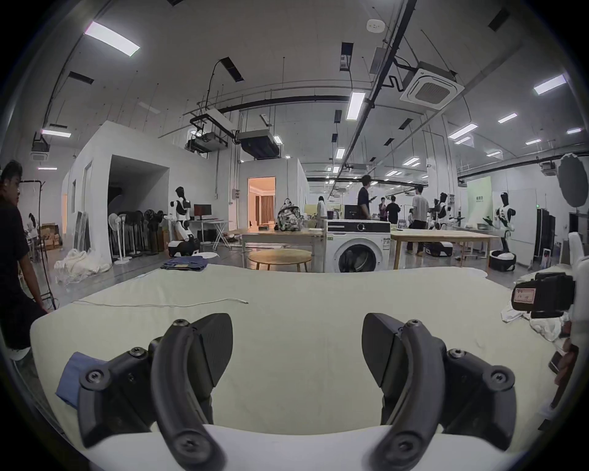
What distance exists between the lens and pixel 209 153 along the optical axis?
227.93 inches

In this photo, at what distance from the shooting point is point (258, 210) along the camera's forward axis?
7.143 meters

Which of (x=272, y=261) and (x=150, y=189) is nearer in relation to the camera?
(x=272, y=261)

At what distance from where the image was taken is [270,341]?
1.323 ft

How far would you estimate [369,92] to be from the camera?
3.349 metres

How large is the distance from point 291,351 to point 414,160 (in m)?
8.529

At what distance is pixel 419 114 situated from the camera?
476.6cm

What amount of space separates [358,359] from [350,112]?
4.673 meters

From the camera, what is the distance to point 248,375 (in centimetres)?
28.2

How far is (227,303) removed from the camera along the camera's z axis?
58.3 cm

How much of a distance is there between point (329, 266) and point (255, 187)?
20.682 ft

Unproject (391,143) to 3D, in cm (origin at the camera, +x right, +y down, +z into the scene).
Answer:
(529.0, -502.8, 774.9)

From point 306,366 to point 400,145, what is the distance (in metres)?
8.855

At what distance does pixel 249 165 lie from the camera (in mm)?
6492

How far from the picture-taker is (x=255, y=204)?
7.116 meters

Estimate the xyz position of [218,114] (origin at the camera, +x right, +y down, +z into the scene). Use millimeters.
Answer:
(-1839, -2939, 3317)

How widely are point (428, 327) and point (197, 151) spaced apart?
7.190m

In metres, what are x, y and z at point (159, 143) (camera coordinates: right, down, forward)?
(-3.743, -2.557, 3.454)

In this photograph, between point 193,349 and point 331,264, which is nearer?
point 193,349

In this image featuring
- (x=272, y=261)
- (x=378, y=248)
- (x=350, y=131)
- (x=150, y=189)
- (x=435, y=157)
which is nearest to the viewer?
(x=378, y=248)

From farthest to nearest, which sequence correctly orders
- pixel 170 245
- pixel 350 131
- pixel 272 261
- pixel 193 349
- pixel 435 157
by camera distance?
pixel 350 131
pixel 435 157
pixel 170 245
pixel 272 261
pixel 193 349

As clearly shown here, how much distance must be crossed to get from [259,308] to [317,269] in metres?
1.226

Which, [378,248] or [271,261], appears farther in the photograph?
[271,261]
